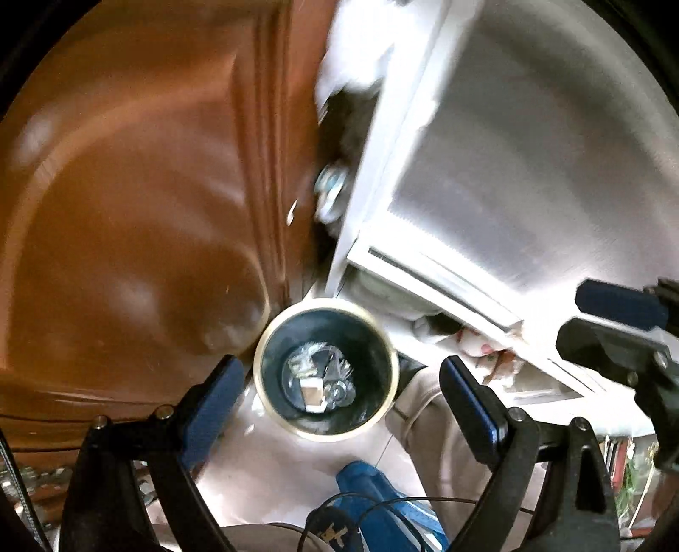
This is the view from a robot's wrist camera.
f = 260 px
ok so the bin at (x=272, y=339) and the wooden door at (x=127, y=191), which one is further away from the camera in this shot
bin
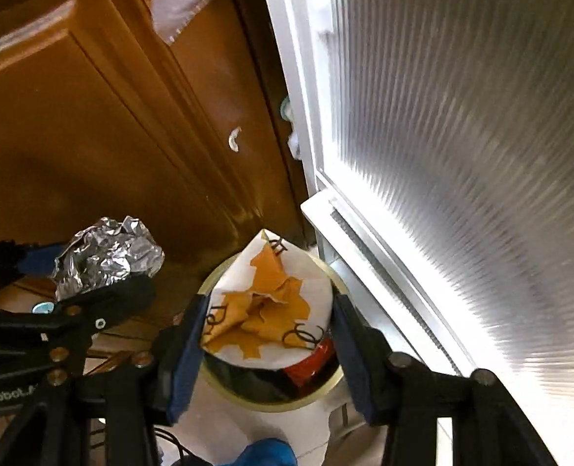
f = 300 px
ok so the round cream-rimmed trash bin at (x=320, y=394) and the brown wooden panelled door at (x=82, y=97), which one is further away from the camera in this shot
round cream-rimmed trash bin
